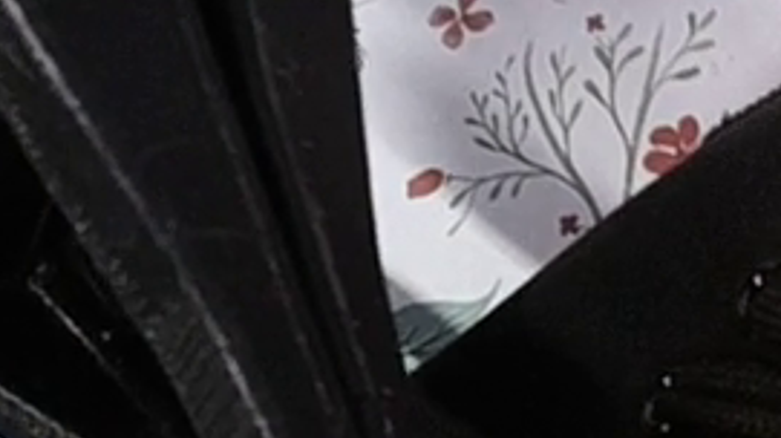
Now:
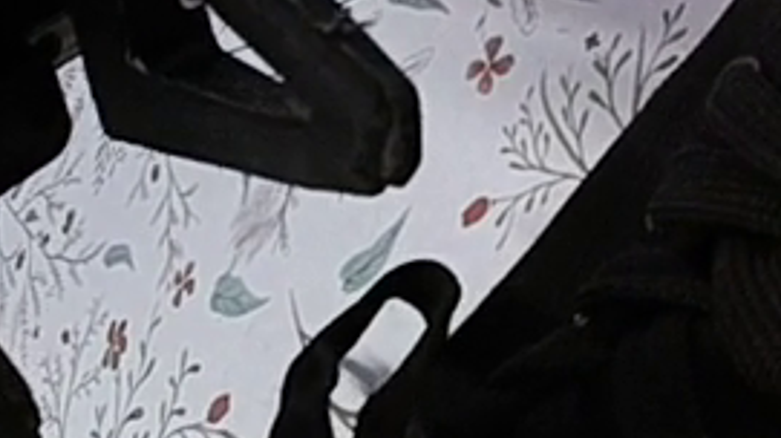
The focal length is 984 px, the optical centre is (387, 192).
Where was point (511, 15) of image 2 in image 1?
out of view
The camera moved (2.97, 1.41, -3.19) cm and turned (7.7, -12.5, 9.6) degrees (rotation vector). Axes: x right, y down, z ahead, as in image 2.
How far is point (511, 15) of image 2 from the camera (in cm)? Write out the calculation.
Match in image 1: out of view, so can't triangulate
Depth ≈ 22.3 cm
